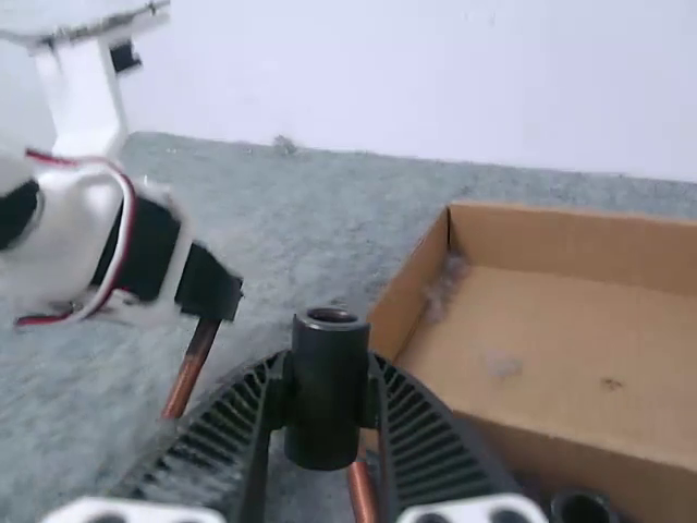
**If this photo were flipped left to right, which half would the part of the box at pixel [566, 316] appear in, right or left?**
left

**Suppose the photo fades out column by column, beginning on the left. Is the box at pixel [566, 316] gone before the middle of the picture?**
no

